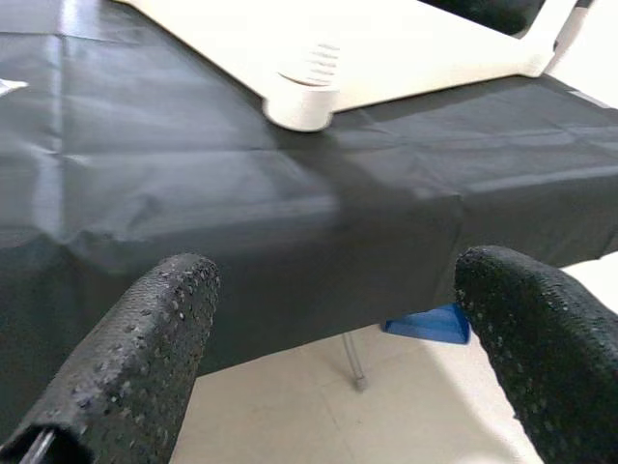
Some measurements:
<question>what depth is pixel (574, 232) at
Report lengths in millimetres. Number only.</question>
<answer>326</answer>
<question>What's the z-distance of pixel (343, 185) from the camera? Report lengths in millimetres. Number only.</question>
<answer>252</answer>
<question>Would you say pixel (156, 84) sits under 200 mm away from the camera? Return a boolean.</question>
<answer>false</answer>
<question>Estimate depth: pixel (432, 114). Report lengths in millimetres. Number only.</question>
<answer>376</answer>
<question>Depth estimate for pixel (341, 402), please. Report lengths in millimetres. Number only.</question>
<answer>888</answer>
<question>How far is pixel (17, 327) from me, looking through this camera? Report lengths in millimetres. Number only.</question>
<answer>161</answer>
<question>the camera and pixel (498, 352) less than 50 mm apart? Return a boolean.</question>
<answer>false</answer>
